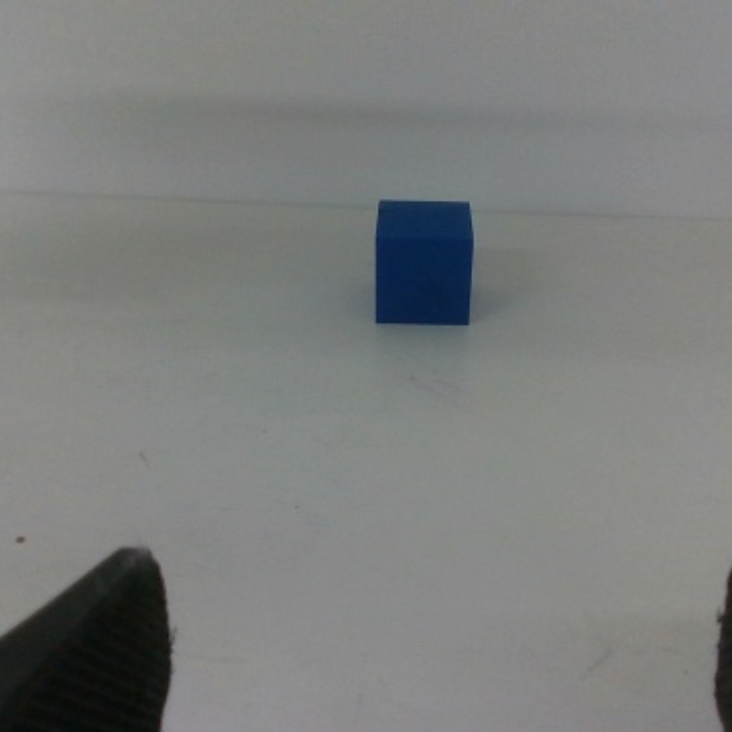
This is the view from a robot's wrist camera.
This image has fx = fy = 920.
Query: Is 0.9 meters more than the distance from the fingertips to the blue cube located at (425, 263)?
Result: Yes
